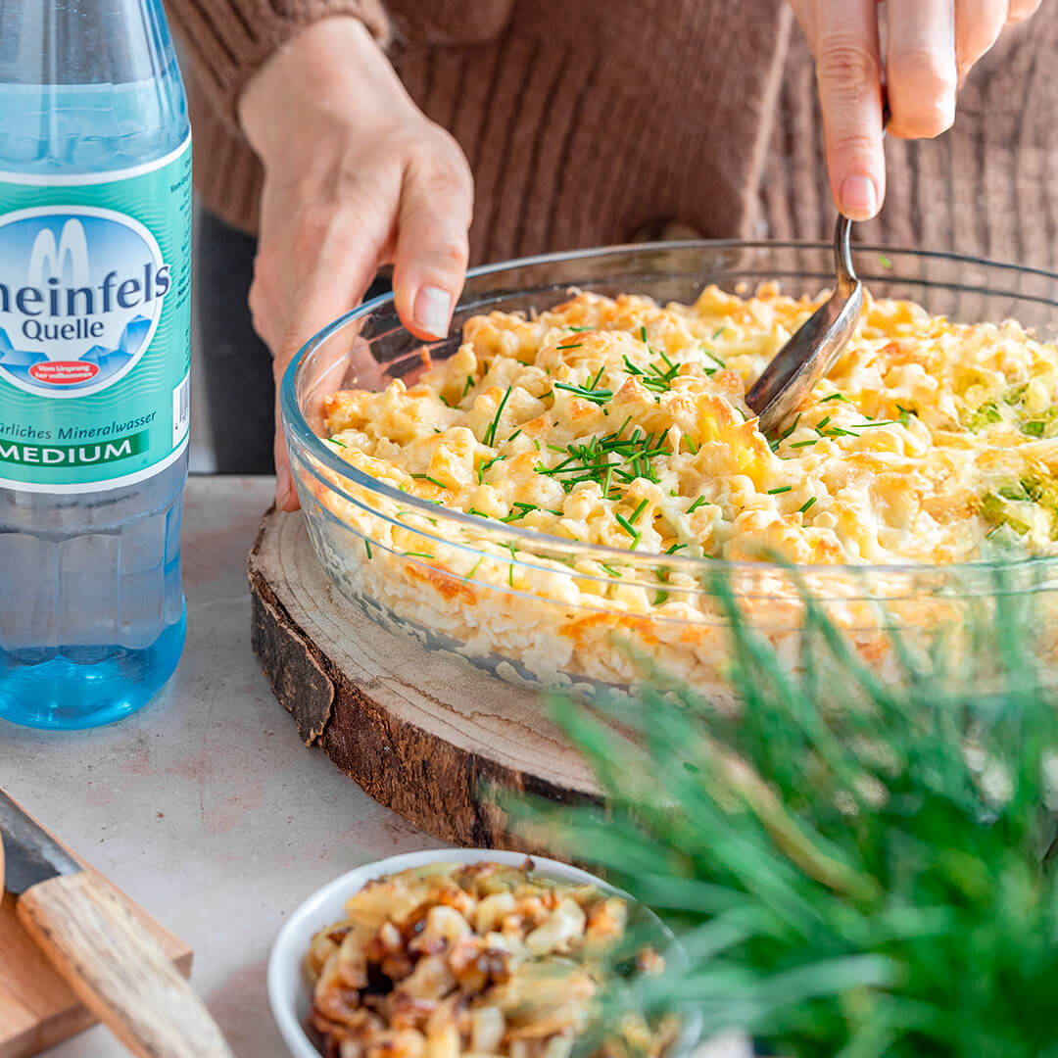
Quick one: depth of the glass baking dish located at (866, 602)? Measure in metres.

I'd say 0.716 m.

how far away is the wooden log slice located at (481, 714) from the camera in this shot
Measure in metres.

Around 0.758 m.

